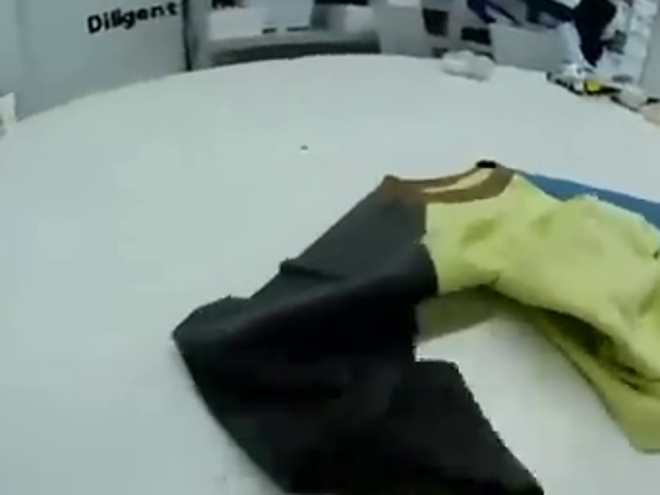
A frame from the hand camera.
Q: Find the distance between the garment at <506, 256> and the spot at <388, 242>. Use metres. Leave out the unit.
A: 0.079
Q: Depth of the garment at <506, 256> from the viewer in metres? Leave out the unit.
A: 0.224
Q: As seen in the photo, which lies farther from the camera: the spot at <608, 476> or the round white worktop at <60, 343>?
A: round white worktop at <60, 343>
Q: checking depth order, the spot at <235, 192> or the spot at <413, 401> nearer the camera?
A: spot at <413, 401>
Q: Find the distance between the spot at <47, 219> and the camera. Use metres. Leave out the unit.
A: 0.324
